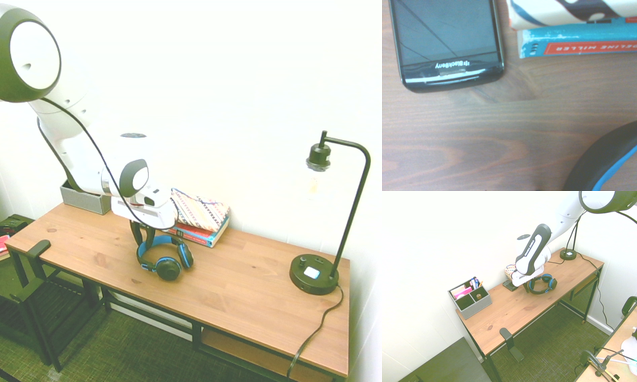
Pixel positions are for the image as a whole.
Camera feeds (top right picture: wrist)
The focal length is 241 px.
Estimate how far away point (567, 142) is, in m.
0.151
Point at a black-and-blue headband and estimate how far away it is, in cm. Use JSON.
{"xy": [605, 163], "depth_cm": 12.3}
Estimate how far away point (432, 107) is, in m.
0.148
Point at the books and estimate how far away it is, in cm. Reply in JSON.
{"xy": [573, 35], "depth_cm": 12.1}
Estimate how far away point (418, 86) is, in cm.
13.6
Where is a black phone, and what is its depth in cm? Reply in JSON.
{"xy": [446, 39], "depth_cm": 13.6}
